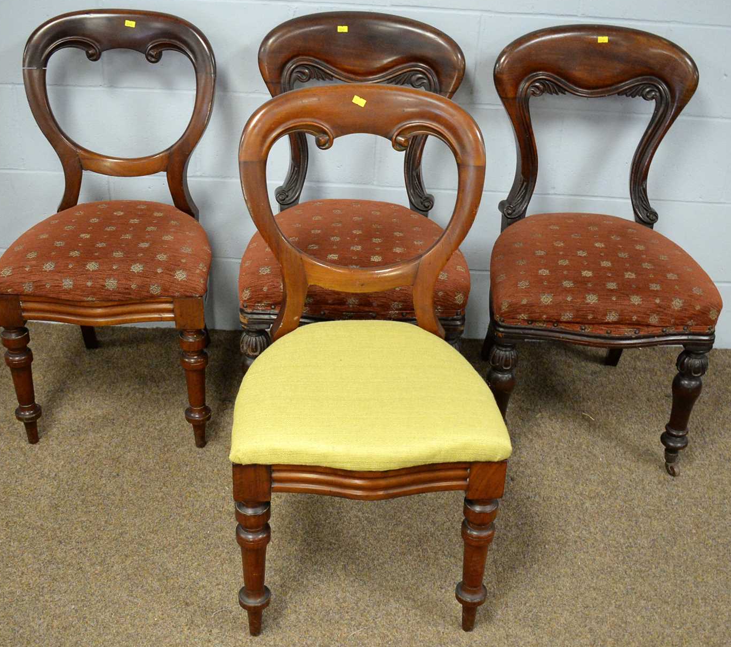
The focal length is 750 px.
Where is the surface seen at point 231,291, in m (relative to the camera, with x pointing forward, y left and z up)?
(2.27, 0.41, 0.10)

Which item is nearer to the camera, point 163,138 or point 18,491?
point 18,491

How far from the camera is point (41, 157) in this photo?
6.85ft

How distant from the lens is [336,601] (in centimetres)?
145

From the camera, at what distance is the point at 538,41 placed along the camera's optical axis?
69.8 inches

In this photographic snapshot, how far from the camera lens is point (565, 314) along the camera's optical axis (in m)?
1.56

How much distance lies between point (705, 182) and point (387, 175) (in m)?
0.90

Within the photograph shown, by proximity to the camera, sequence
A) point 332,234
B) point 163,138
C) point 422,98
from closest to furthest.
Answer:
point 422,98
point 332,234
point 163,138

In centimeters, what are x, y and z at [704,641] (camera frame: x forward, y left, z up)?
(139, -63, -59)

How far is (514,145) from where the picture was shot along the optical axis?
6.78 ft

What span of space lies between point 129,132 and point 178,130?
5.3 inches

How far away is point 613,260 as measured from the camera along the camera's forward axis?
5.45ft

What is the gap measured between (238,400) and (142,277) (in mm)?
474

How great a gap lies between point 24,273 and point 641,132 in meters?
1.60

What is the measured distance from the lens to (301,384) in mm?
1244

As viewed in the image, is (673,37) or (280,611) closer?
(280,611)

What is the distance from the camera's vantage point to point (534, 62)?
70.4 inches

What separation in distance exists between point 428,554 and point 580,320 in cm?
58

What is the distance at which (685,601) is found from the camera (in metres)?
1.47

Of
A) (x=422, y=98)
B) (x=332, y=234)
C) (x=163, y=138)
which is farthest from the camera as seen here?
(x=163, y=138)

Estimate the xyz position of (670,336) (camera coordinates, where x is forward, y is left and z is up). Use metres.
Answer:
(1.59, -0.65, -0.03)

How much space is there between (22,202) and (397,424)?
1.52 metres

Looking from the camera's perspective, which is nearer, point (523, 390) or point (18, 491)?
point (18, 491)
